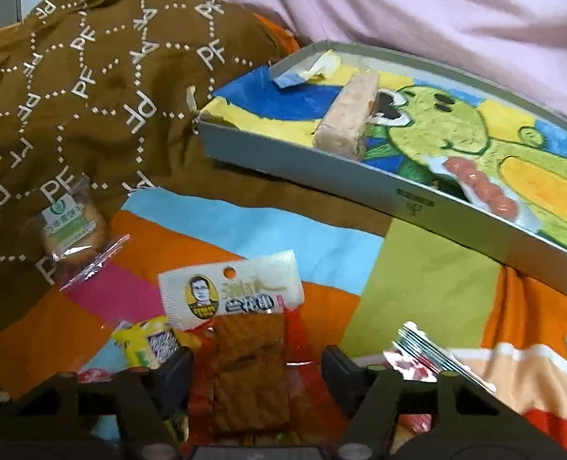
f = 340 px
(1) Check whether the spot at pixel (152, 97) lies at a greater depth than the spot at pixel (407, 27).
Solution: no
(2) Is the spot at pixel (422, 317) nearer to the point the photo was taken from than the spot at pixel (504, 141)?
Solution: yes
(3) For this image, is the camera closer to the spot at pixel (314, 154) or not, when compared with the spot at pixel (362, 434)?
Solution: no
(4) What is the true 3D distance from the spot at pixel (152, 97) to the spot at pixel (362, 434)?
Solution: 28.8 centimetres
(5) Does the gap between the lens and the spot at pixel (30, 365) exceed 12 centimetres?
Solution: yes
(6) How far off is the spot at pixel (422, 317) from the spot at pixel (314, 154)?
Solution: 11.4 centimetres
